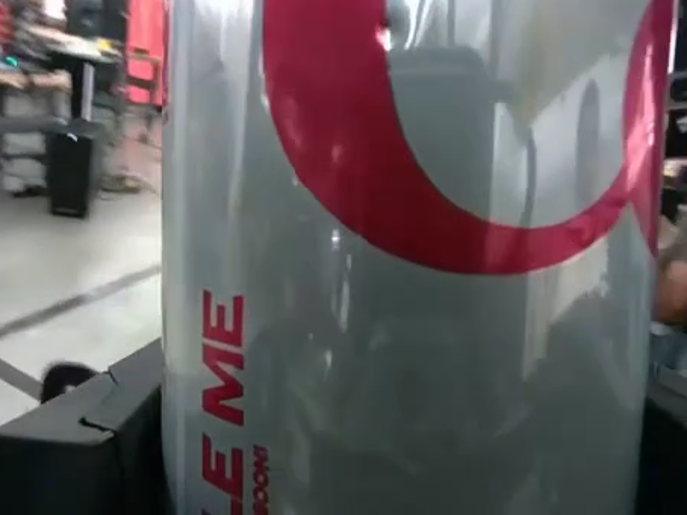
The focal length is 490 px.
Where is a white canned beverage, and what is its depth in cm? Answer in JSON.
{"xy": [418, 108], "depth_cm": 4.9}
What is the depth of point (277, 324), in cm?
5.4
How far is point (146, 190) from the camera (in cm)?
411.3
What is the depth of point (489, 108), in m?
0.05
